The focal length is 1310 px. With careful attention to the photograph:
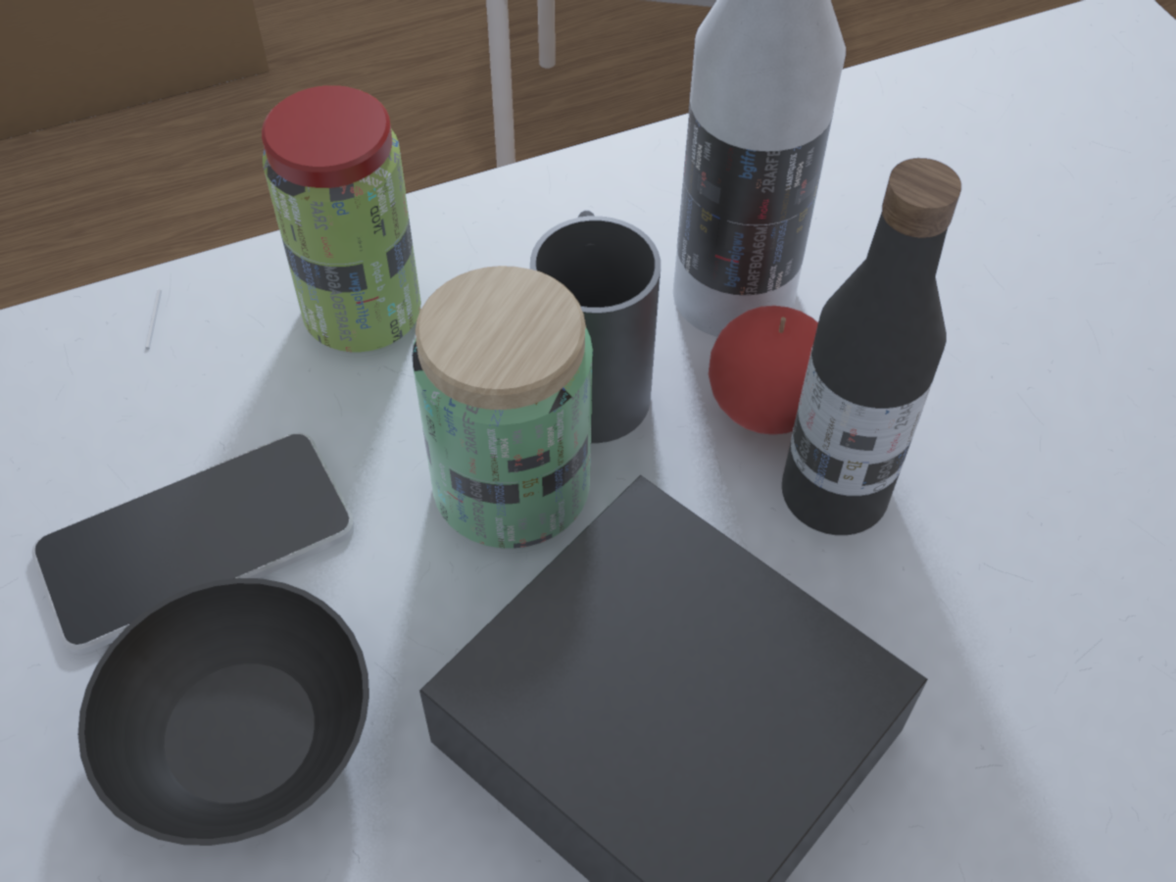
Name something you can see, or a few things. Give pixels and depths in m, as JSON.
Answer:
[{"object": "bowl", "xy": [223, 711], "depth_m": 0.647}, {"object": "bottle", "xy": [873, 360], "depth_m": 0.597}]

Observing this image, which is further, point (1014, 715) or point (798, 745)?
point (1014, 715)

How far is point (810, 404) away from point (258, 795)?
32.7cm

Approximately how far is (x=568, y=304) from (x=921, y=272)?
0.541 ft

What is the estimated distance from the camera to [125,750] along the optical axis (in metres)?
0.62

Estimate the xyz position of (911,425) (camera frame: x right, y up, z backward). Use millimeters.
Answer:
(159, 7, -645)

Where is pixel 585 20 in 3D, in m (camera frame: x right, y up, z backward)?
(-0.004, 0.757, -2.358)

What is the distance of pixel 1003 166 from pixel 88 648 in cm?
64.5

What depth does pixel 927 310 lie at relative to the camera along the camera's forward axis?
1.922 feet

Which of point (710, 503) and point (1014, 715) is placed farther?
point (710, 503)

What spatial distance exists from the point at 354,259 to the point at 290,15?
182.0 cm

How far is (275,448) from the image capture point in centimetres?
73.4

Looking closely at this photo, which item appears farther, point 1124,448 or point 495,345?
point 1124,448

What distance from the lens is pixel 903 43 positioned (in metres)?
2.33

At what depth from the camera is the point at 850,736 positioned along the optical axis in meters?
0.58

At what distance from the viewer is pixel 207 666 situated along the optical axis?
658mm

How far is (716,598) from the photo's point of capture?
0.62 meters

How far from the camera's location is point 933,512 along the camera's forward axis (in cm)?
72.3
